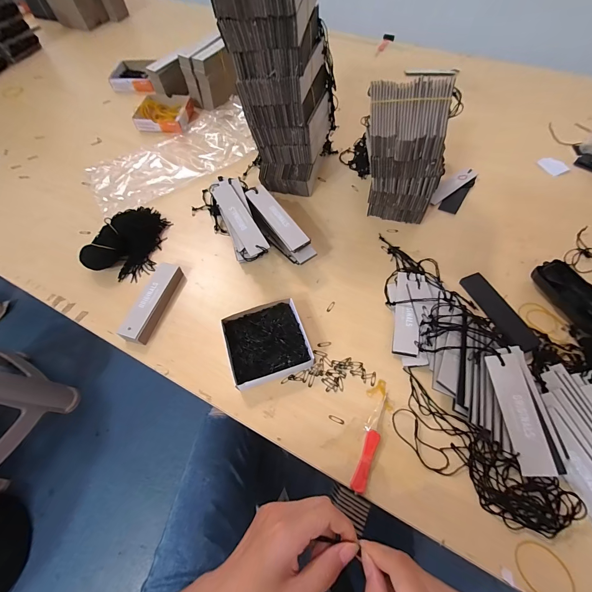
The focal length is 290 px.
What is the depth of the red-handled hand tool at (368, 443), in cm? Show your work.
Edge pixels: (384, 392), (356, 493)
Actual span across the view ~ 12.3 cm
Span in the image = sqrt((384 - 356)**2 + (493 - 392)**2) = 105 px
Depth = focal length * actual span / span in the image = 290 * 12.3 / 105 = 34.0 cm
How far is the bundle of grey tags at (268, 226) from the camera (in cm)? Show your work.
Edge pixels: (223, 178), (300, 264)
Actual span across the view ~ 17.4 cm
Span in the image = sqrt((300 - 223)**2 + (264 - 178)**2) = 115 px
Depth = focal length * actual span / span in the image = 290 * 17.4 / 115 = 43.9 cm
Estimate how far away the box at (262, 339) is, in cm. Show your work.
Edge pixels: (228, 357), (305, 333)
Actual span across the view ~ 11.2 cm
Span in the image = sqrt((305 - 228)**2 + (357 - 333)**2) = 81 px
Depth = focal length * actual span / span in the image = 290 * 11.2 / 81 = 40.1 cm
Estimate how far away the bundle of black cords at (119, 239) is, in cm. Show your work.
Edge pixels: (148, 207), (118, 281)
Actual span across the view ~ 13.4 cm
Span in the image = sqrt((148 - 118)**2 + (281 - 207)**2) = 80 px
Depth = focal length * actual span / span in the image = 290 * 13.4 / 80 = 48.6 cm
